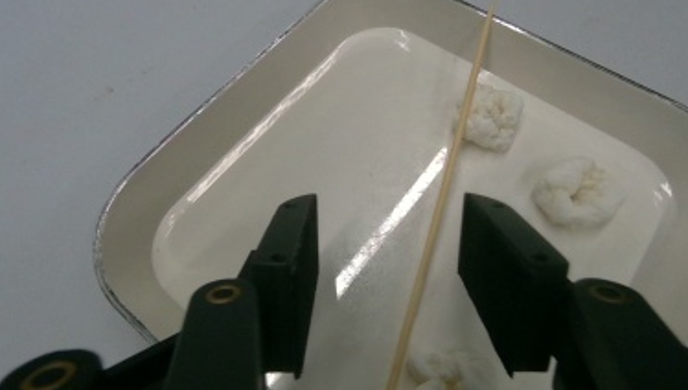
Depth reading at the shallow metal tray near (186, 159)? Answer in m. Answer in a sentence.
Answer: I'd say 0.132 m.
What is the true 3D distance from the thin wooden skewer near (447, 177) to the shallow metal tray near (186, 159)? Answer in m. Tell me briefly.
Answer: 0.087 m
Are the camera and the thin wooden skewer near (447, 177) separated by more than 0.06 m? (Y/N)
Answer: Y
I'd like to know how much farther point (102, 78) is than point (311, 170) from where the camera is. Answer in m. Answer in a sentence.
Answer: The gap is 0.025 m.
